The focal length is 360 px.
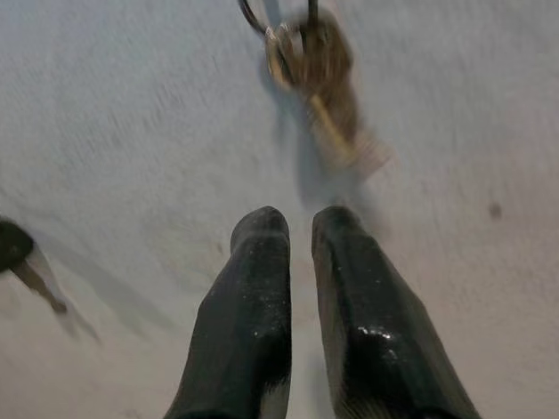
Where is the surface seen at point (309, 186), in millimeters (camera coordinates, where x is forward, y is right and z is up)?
(138, 11, 9)

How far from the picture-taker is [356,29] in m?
0.105

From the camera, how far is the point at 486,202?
0.115 m

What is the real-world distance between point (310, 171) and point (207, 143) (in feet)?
0.151

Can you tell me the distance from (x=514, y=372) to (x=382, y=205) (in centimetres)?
8.7

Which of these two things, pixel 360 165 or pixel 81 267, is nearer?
pixel 360 165

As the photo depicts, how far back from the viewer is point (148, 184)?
17.8 centimetres

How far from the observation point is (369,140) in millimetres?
118

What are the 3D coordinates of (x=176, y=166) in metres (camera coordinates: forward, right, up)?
(0.164, -0.047, 0.019)

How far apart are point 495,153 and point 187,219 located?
13.3 cm

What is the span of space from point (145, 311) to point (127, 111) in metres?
0.142

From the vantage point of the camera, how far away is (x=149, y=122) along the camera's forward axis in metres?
0.157

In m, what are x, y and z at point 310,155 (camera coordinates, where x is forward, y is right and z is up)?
(0.131, 0.011, 0.020)

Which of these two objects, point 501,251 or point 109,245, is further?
point 109,245

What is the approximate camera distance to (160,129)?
156mm

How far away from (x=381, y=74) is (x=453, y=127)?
2.7cm

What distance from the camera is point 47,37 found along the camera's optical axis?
0.515ft

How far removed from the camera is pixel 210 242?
17.9 cm

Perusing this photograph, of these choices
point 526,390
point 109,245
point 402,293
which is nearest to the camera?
point 402,293

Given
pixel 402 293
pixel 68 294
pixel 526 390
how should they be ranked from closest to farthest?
pixel 402 293, pixel 526 390, pixel 68 294

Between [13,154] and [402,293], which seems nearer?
[402,293]

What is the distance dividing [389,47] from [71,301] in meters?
0.294

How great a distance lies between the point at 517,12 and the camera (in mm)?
88
